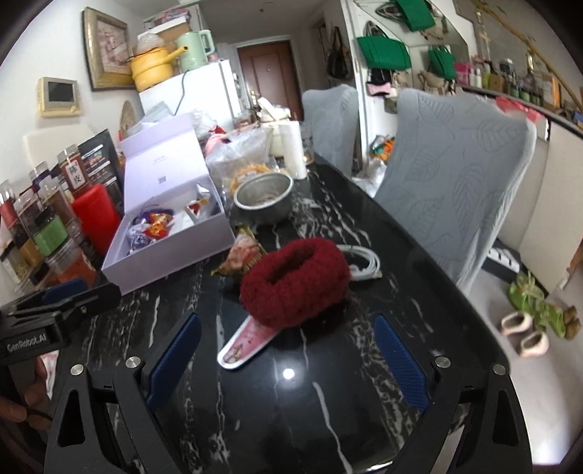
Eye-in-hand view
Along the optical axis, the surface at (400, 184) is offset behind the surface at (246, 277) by 14.6 in.
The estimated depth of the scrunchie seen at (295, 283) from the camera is 7.3 in.
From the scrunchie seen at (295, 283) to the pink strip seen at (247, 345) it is 3.2 in.
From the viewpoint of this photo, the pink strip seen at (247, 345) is 7.7 in away.
